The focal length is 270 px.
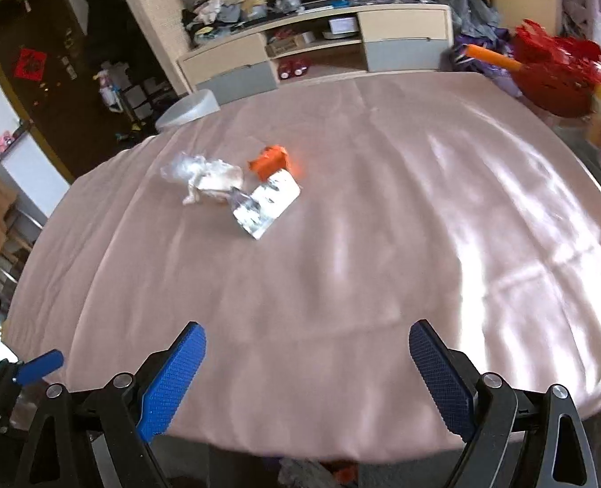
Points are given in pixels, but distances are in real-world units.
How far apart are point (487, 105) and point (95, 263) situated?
22.88 inches

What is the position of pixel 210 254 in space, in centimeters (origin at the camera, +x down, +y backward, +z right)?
(1.0, -24.3, -8.3)

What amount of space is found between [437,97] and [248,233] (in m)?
0.327

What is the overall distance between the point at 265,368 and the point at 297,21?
159.5 centimetres

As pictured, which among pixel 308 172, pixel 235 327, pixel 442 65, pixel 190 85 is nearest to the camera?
pixel 235 327

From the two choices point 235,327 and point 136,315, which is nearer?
point 235,327

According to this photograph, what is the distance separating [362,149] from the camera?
0.279 metres

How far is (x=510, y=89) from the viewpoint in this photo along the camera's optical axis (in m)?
0.292

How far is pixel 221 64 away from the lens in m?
1.203

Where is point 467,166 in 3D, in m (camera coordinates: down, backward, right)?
(-0.077, -0.225, 0.163)

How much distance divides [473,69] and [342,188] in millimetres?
1366

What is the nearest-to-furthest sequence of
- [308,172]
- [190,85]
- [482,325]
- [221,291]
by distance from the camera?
[482,325] → [221,291] → [308,172] → [190,85]

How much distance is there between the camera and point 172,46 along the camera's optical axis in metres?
1.111

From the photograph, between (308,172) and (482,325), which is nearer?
(482,325)

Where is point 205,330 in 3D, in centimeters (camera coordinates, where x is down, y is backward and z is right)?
(6.6, -19.6, -7.4)

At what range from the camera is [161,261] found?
0.258m

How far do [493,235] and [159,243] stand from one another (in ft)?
1.057

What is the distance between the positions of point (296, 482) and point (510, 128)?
0.627 m

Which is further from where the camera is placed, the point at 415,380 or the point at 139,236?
the point at 139,236

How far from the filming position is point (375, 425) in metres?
0.127

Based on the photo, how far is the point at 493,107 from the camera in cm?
27.4

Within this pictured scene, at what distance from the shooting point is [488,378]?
0.062 meters

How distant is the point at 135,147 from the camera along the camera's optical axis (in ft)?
1.693
